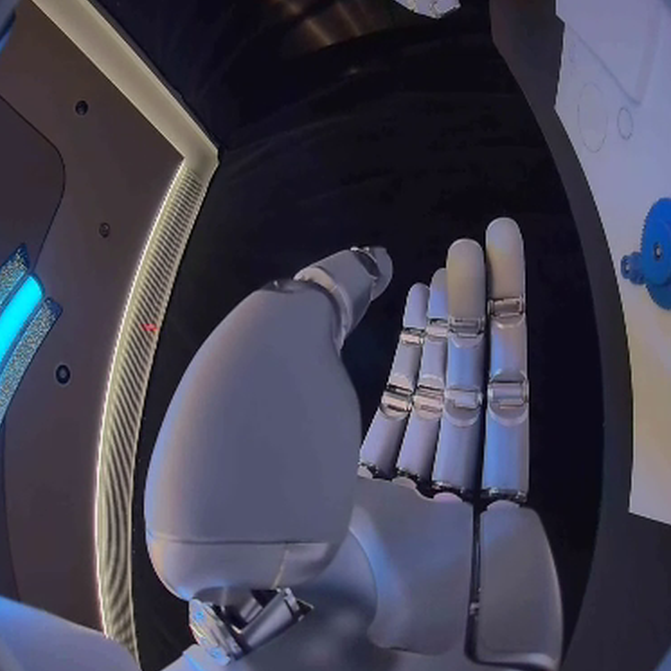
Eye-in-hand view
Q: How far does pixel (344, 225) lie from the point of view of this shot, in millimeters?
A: 836 mm
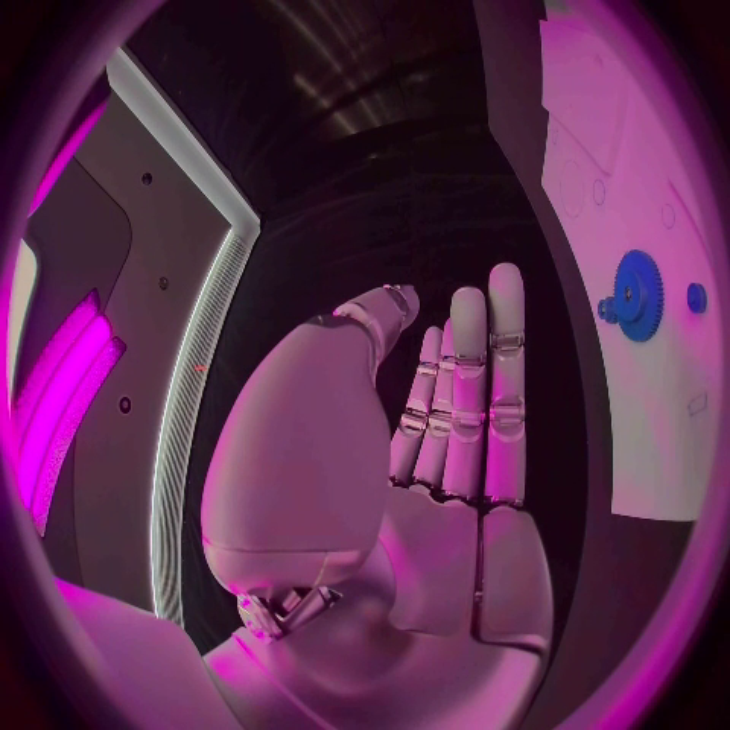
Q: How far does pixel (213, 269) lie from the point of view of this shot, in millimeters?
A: 1256 mm
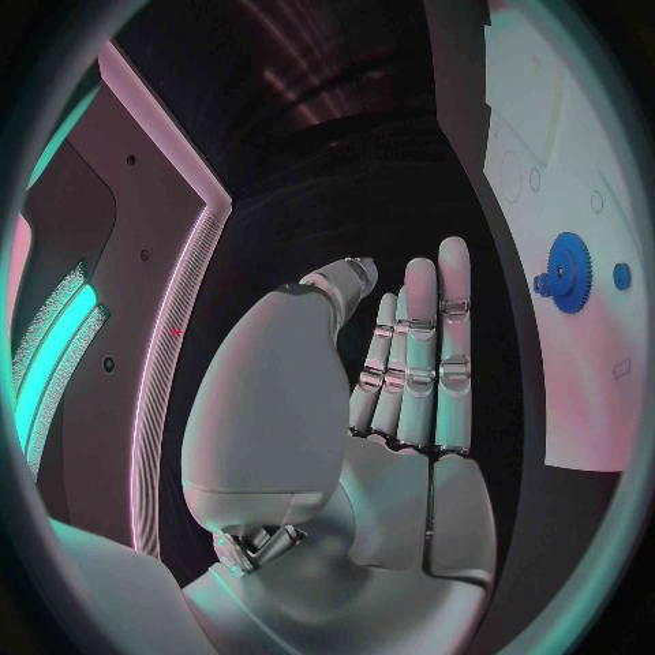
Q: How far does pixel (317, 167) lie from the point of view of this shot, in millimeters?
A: 1112 mm
